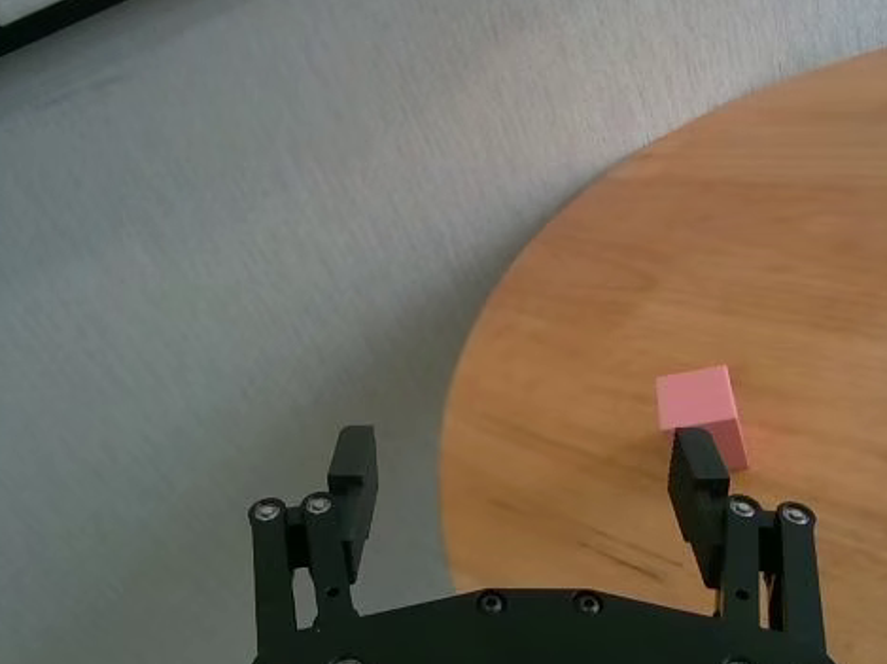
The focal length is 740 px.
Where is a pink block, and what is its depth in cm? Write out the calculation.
Location: (695, 400)
Opposite edges: (668, 430), (736, 416)
Size in pixels = √((736 − 668)² + (430 − 416)²) = 69 px
True size ≈ 2.7 cm
Distance = focal length × true size ÷ size in pixels = 740 × 2.7 ÷ 69 = 29.0 cm
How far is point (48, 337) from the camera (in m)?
0.474
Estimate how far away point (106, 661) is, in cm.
58.3
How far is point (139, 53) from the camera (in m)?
0.430
